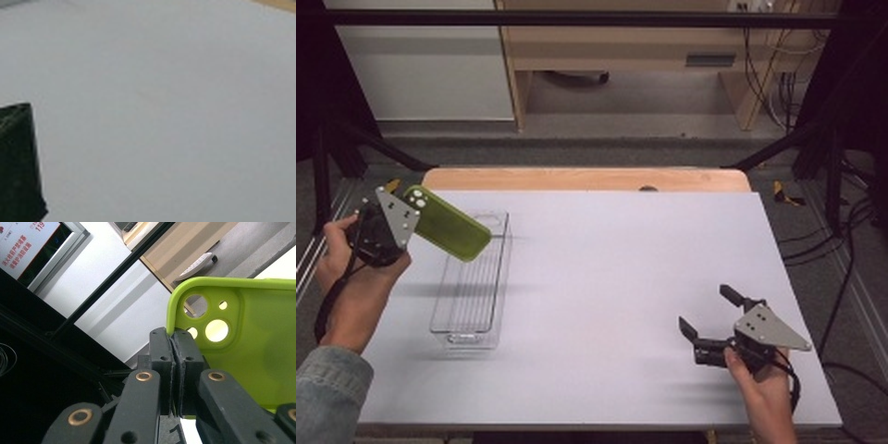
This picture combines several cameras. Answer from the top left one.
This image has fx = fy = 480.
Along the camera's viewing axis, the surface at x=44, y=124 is 0.29 m out.
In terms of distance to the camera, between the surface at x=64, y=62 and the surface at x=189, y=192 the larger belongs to the surface at x=64, y=62.
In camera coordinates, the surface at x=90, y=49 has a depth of 0.37 m.
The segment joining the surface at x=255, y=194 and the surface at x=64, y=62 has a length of 0.18 m.
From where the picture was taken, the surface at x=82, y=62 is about 0.35 m away.
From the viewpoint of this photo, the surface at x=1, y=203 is 0.08 m away.
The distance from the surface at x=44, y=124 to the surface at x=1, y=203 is 0.21 m.
